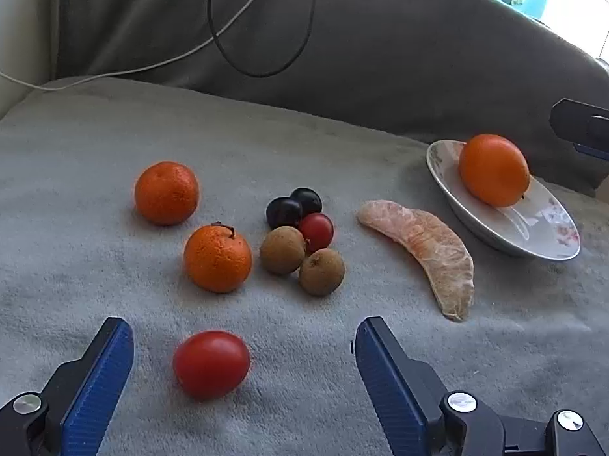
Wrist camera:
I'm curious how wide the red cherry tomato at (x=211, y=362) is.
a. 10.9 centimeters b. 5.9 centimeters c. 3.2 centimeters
c

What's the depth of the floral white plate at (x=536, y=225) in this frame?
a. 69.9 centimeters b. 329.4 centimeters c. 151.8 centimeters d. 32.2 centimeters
d

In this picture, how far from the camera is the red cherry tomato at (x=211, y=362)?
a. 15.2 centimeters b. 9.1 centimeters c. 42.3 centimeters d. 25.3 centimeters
a

